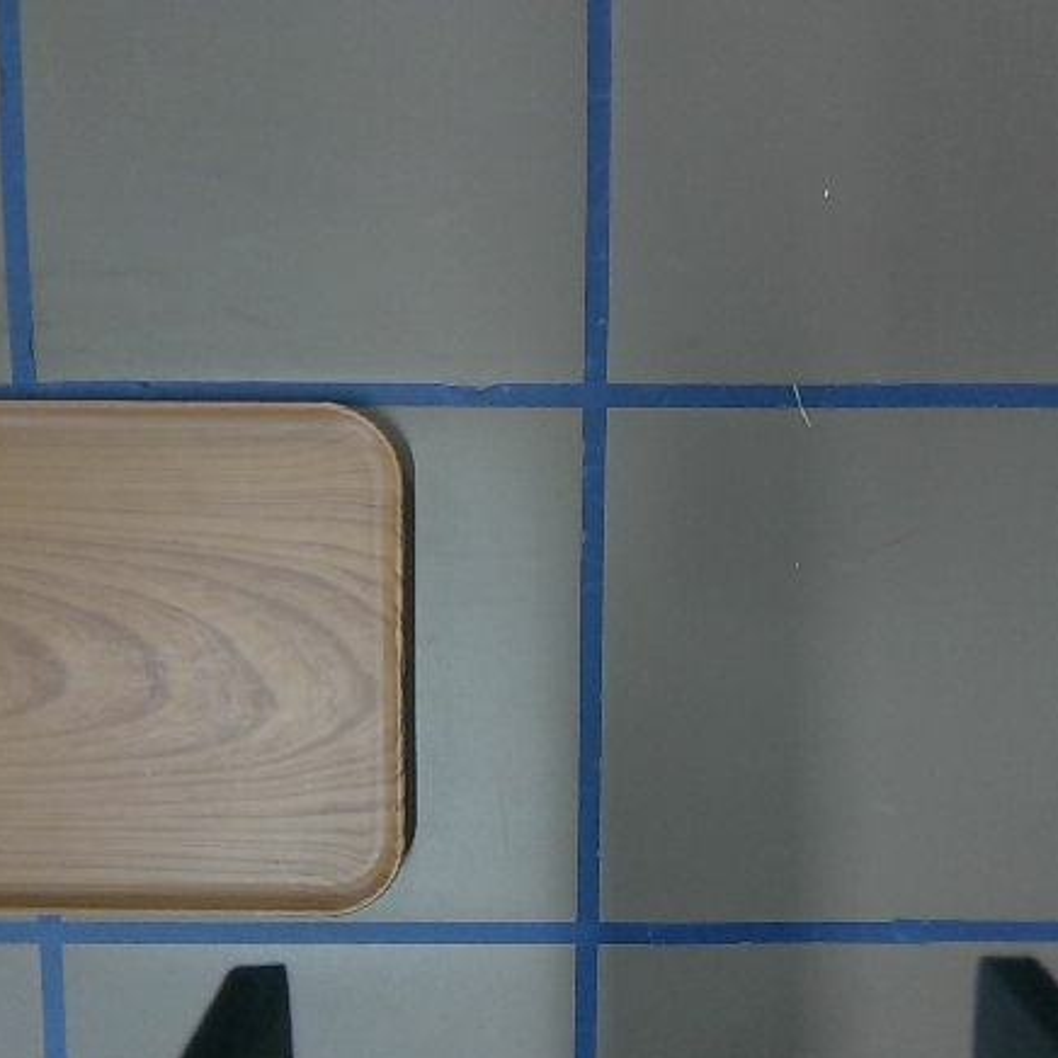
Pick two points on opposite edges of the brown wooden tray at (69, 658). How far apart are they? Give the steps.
Actual size ≈ 22.5 cm
Edge pixels: (83, 404), (83, 911)
Size in the image = 911 - 404 = 507 px
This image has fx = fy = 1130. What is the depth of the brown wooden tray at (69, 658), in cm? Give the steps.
Depth = focal length × actual size / size in the image = 1130 × 22.5 / 507 = 50.1 cm
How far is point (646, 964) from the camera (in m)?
0.512
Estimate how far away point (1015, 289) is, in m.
0.478
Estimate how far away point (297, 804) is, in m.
0.499
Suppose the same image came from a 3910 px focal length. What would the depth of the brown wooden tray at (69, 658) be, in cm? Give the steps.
Depth = focal length × actual size / size in the image = 3910 × 22.5 / 507 = 173.5 cm
